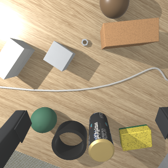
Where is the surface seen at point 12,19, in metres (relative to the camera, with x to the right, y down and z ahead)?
(-0.175, -0.162, 0.342)

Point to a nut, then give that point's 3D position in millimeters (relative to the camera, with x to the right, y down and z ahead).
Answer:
(83, 40), at (2, -111, 333)

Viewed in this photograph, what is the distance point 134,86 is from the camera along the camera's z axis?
1.173ft

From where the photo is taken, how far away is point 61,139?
40.5 centimetres

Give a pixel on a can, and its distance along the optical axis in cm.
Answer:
[100, 138], 25.4 cm

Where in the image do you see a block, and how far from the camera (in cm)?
(12, 58), 30.6 cm

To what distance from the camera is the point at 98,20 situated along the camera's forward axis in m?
0.329

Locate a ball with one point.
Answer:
[114, 2]

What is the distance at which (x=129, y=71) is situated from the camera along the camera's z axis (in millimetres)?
350

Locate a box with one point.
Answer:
[129, 33]

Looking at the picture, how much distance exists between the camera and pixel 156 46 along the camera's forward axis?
331 mm

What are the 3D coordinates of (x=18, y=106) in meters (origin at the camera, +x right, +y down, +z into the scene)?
(-0.183, 0.065, 0.390)

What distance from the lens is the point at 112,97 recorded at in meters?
0.368

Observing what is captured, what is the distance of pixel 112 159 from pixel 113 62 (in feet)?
1.003

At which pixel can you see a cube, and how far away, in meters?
[59,56], 0.304 meters

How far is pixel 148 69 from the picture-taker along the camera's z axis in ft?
1.117

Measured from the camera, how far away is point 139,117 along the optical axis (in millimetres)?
375
